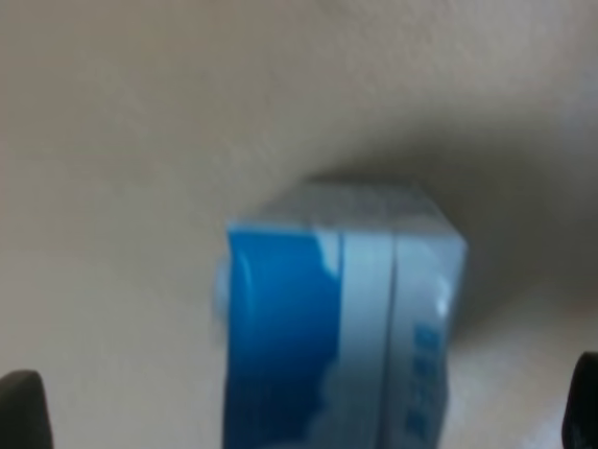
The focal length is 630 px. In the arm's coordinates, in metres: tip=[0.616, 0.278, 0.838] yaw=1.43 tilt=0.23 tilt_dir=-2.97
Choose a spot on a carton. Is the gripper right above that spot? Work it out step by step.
Carton: at (337, 355)
Going straight down, the gripper lands at: (297, 408)
Gap right in the image ≈ 0.008 m
Gap up in the image ≈ 0.015 m
Image right, in the arm's axes = (cos(yaw), sin(yaw)) = (cos(1.43), sin(1.43)) = (0.140, 0.990)
Image up, in the arm's axes = (-sin(yaw), cos(yaw)) = (-0.990, 0.140)
Move = gap right * image right + gap up * image up = 0.008 * (0.140, 0.990) + 0.015 * (-0.990, 0.140) = (-0.014, 0.010) m
Target = tip + move = (0.616, 0.278) + (-0.014, 0.010) = (0.602, 0.288) m
Distance to move = sqrt((-0.014)^2 + 0.010^2) = 0.017 m
Lined up (within 0.02 m)? 0.017 < 0.02, so yes
